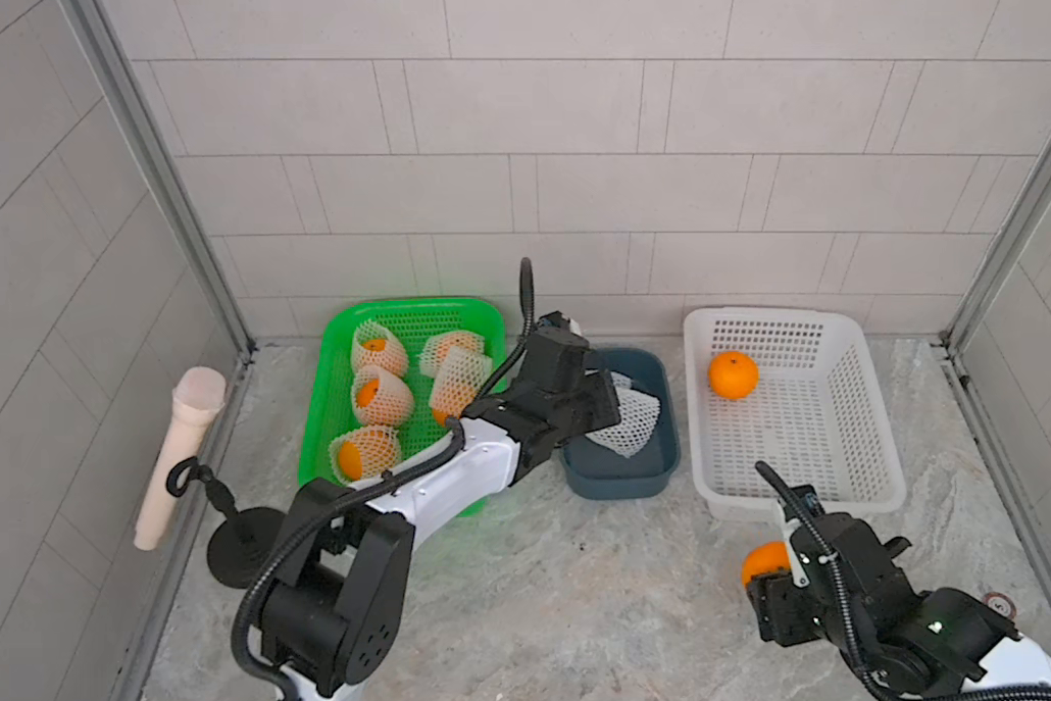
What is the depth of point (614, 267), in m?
1.164
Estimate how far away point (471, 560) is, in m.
0.977
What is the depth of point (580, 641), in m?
0.907
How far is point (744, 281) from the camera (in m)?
1.194
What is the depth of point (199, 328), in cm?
115.3
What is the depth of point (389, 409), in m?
1.059
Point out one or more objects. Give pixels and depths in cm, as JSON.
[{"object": "orange front right", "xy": [733, 374], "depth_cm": 112.2}, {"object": "beige microphone", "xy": [198, 392], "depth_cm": 76.3}]
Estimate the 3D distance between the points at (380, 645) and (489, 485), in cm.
17.4
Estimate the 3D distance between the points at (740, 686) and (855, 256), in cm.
66.7
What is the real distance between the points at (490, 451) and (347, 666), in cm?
21.5
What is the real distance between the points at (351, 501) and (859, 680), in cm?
41.1
